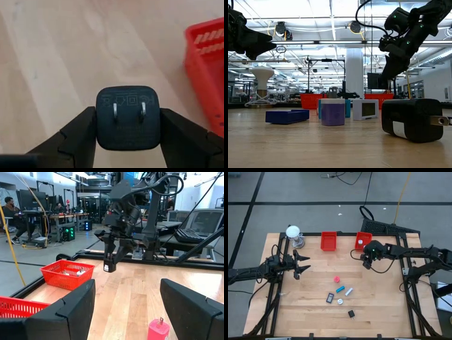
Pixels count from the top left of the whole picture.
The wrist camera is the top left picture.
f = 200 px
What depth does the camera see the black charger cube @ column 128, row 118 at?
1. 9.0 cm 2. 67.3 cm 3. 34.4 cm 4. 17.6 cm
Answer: 1. 9.0 cm
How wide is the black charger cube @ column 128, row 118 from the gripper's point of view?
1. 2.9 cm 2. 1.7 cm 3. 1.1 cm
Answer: 1. 2.9 cm
